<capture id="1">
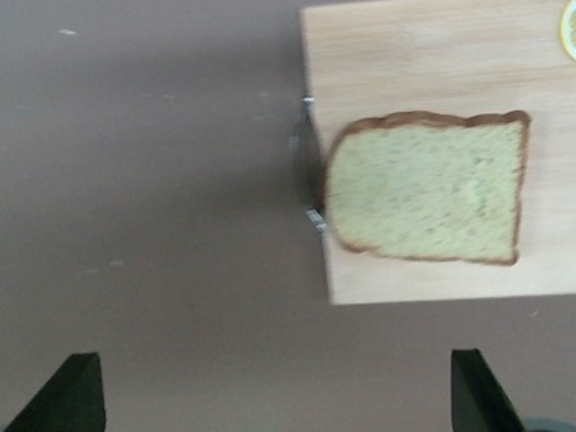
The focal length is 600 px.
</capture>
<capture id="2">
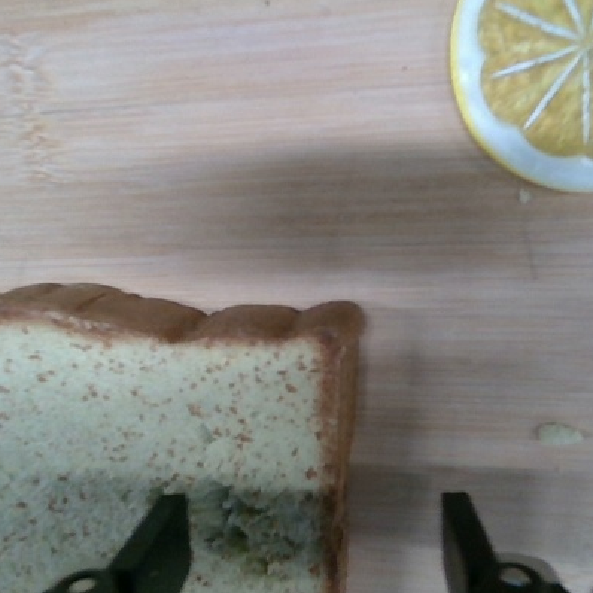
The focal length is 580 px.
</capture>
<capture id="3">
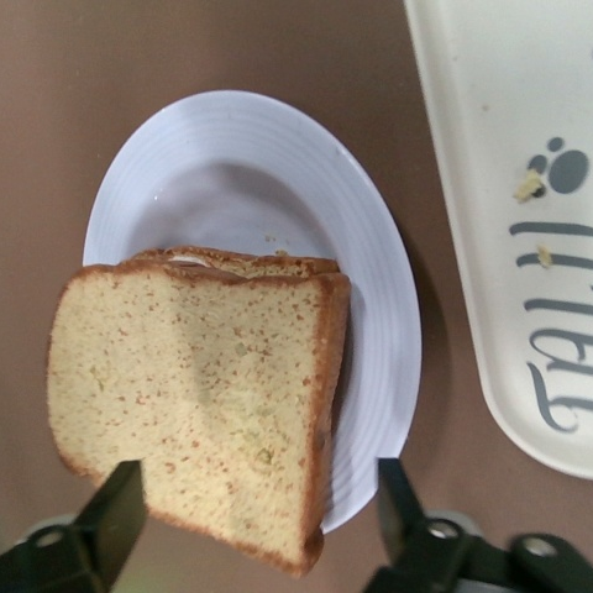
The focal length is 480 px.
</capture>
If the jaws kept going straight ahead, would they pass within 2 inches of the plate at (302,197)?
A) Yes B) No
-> B) No
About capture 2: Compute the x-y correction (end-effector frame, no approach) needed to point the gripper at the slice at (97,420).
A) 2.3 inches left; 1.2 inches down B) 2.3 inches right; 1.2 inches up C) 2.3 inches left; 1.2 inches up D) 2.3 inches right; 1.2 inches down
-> C) 2.3 inches left; 1.2 inches up
